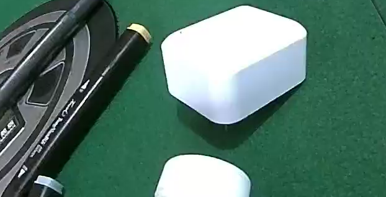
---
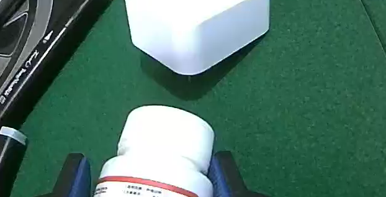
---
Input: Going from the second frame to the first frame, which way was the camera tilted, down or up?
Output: up
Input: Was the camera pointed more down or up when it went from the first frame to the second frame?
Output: down
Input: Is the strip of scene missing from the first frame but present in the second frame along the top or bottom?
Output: bottom
